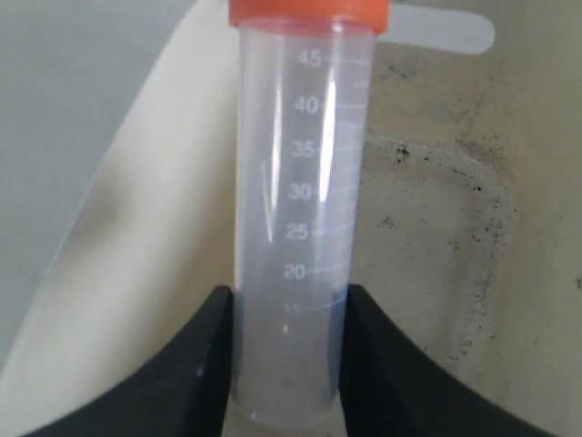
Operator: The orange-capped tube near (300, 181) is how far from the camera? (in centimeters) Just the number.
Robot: 10.0
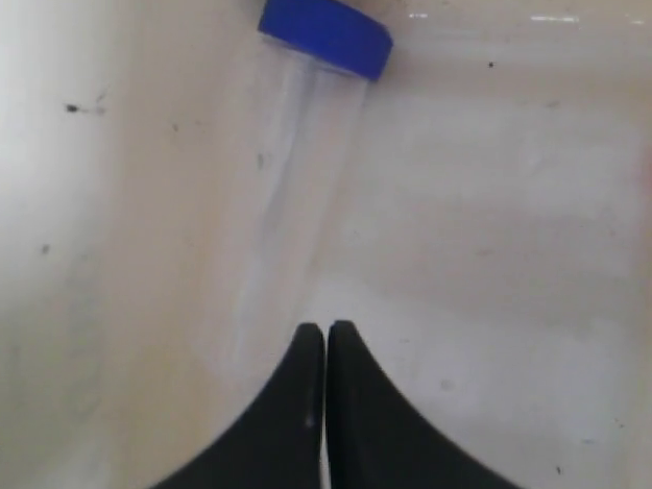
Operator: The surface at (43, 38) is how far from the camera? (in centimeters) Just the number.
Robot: 9.5
